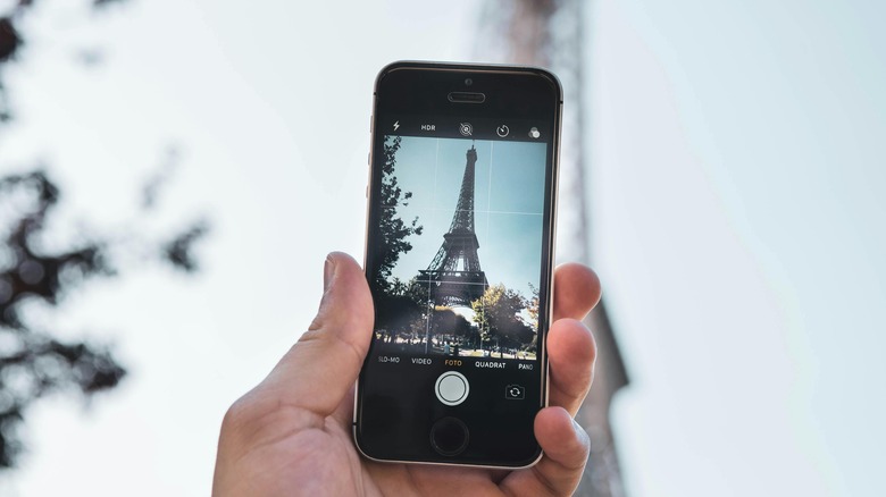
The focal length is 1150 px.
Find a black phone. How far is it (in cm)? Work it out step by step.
Location: (459, 263)
Edge pixels: (449, 461), (469, 66)
Span in the image = √((469 - 449)² + (461 - 66)²) = 396 px
Actual span ≈ 12.3 cm
Depth = focal length · actual span / span in the image = 1150 · 12.3 / 396 = 35.7 cm
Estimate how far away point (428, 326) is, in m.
0.354
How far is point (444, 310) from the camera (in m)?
0.356
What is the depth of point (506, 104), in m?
0.368
